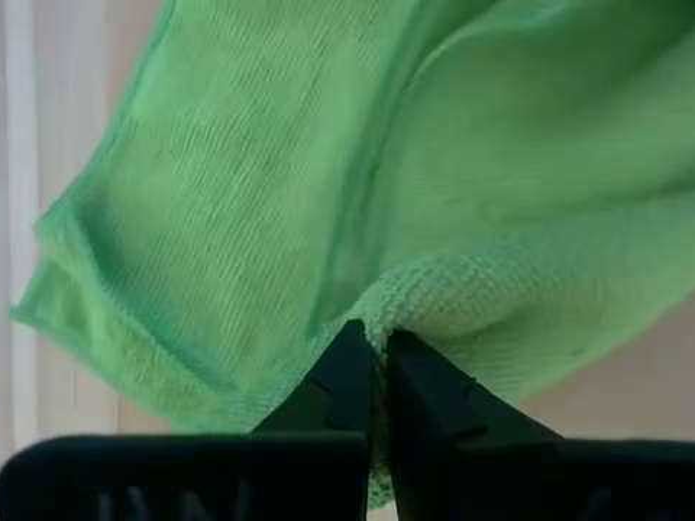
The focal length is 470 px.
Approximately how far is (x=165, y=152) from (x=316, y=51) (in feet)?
0.19

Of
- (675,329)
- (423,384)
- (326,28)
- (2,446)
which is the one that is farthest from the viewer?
(2,446)

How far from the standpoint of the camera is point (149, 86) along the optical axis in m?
0.16

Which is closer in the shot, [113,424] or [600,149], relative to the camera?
[600,149]

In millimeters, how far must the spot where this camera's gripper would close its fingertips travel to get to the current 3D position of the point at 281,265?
47

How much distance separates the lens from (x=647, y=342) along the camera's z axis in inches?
4.84

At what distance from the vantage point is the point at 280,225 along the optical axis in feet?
0.47

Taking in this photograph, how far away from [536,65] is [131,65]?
13.5 cm

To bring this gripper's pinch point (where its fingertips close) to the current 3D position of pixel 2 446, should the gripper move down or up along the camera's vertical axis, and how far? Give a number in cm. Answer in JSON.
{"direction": "down", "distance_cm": 5.0}

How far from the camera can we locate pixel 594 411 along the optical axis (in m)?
0.12

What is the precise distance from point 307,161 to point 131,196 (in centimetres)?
6.2

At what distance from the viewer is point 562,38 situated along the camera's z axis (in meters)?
0.12

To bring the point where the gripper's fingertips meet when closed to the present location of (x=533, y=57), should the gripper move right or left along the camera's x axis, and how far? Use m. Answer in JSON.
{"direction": "right", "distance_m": 0.042}

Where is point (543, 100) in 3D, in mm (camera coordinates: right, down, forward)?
(52, -43, 126)

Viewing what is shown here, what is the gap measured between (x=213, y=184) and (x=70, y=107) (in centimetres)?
7.2

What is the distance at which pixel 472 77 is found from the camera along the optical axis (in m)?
0.13

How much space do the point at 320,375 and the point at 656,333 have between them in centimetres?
9.7

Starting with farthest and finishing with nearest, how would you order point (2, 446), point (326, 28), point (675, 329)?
point (2, 446), point (326, 28), point (675, 329)

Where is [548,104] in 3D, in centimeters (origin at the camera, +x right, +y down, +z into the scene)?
(5.4, -4.2, 12.6)

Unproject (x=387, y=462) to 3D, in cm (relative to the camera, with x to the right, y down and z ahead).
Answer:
(0.8, 4.0, 9.1)

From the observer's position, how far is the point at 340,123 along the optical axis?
5.52 inches

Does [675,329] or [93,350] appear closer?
[675,329]

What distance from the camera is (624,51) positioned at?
4.87 inches

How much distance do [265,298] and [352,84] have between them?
69 millimetres

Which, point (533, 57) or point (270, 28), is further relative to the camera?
point (270, 28)

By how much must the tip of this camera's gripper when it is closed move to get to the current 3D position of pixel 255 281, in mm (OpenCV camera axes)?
(-36, -14, 34)

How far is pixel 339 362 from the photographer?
8.1cm
